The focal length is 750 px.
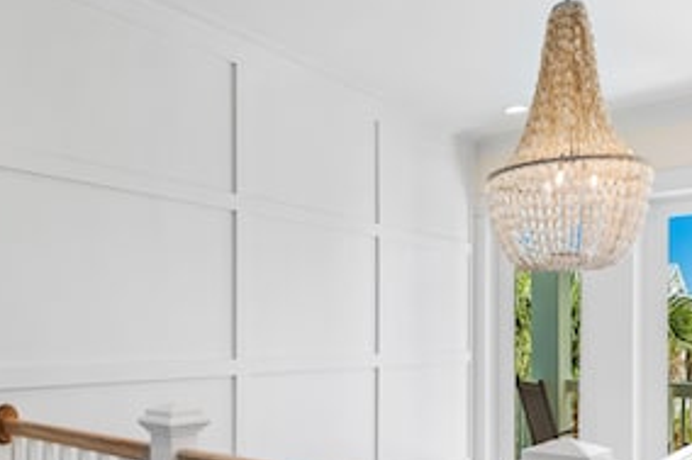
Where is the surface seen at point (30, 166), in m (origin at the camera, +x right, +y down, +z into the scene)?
(-1.09, -0.21, 2.53)

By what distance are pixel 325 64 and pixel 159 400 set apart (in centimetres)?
190

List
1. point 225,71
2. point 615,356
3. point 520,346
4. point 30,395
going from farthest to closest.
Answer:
point 520,346
point 615,356
point 225,71
point 30,395

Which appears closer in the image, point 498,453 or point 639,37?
point 639,37

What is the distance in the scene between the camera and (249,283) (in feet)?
11.0

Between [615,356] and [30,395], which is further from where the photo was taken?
[615,356]

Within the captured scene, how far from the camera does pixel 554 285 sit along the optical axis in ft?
18.1

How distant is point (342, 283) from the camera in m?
3.94

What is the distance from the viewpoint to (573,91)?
248 centimetres

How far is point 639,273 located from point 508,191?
2427mm

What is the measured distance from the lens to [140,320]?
2846mm

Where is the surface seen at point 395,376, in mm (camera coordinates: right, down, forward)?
(278, 857, 4264)

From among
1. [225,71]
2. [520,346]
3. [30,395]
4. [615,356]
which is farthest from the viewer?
[520,346]

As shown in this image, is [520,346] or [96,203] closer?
[96,203]

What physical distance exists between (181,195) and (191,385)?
788 millimetres

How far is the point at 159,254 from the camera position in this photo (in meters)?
2.96

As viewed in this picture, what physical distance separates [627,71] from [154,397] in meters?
2.90

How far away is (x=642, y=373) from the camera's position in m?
4.57

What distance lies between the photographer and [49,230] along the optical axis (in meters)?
2.58

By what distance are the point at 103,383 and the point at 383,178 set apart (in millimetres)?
2196

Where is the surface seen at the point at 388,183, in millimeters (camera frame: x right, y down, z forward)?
(229, -242, 4404)

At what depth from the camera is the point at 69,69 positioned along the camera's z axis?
2740 millimetres

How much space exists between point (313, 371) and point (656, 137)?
2491 mm
